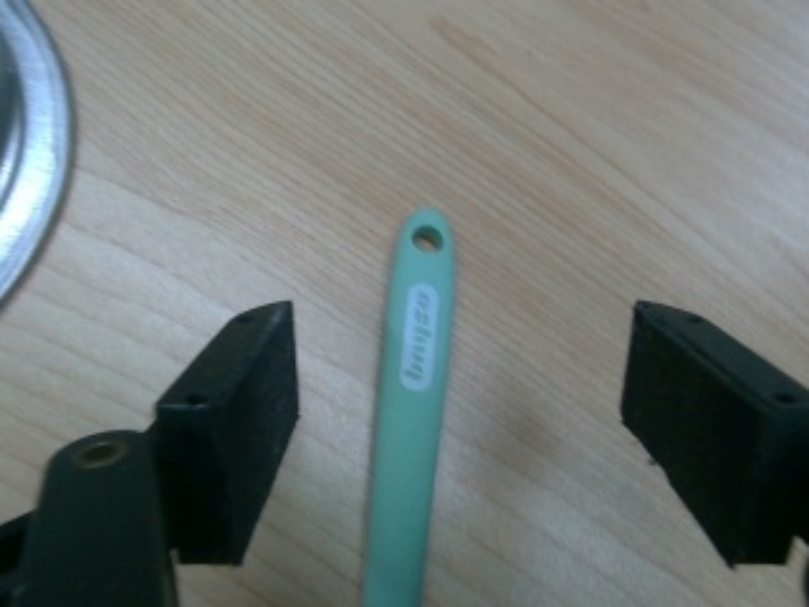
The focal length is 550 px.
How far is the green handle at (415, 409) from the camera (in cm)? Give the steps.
True size ≈ 1.5 cm
Edge pixels: (375, 406), (442, 412)
Size in the image = √((442 - 375)² + (412 - 406)²) = 67 px
Depth = focal length · true size / size in the image = 550 · 1.5 / 67 = 12.3 cm
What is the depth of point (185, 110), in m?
0.137
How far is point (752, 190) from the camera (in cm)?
16.3
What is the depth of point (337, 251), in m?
0.132
